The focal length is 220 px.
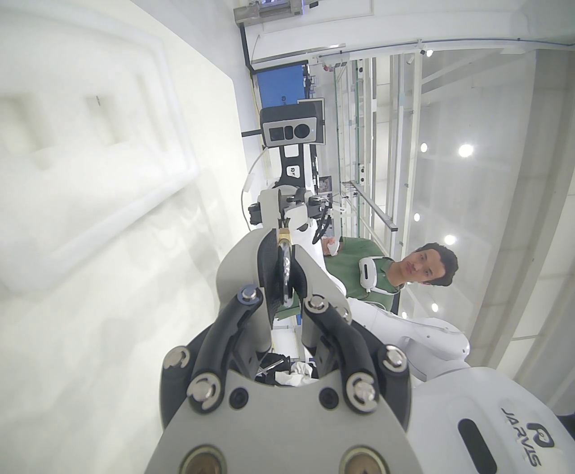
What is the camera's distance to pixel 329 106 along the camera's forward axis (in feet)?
14.60

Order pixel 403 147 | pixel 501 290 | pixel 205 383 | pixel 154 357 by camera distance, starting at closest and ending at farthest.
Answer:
1. pixel 205 383
2. pixel 154 357
3. pixel 501 290
4. pixel 403 147

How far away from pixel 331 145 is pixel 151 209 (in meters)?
5.22

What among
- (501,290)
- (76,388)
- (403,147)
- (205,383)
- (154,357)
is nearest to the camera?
(205,383)

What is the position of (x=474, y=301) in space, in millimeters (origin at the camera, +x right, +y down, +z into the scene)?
(3248, 952, 3455)

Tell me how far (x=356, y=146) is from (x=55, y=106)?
540.8 centimetres

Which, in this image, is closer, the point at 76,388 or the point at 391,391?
the point at 391,391

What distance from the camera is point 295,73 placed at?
339.7 cm

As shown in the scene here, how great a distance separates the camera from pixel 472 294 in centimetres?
346.6

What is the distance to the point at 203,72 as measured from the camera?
49.7 cm

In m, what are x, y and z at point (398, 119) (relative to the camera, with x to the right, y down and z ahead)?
(2.276, -2.464, 4.059)

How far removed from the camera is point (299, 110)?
0.24 meters

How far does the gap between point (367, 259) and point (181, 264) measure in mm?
917

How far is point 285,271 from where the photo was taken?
0.388 ft

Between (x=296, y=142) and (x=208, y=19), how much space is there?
3105mm

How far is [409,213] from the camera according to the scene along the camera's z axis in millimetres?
4558

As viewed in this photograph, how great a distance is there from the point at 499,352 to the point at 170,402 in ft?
16.05

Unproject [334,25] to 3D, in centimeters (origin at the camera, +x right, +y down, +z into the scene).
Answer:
(77.6, -323.6, 294.7)

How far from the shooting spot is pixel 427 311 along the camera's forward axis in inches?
179.06

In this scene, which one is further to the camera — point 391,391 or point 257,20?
point 257,20

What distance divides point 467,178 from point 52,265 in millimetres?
4534

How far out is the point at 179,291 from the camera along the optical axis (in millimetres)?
390

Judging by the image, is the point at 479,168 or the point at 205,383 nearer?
the point at 205,383
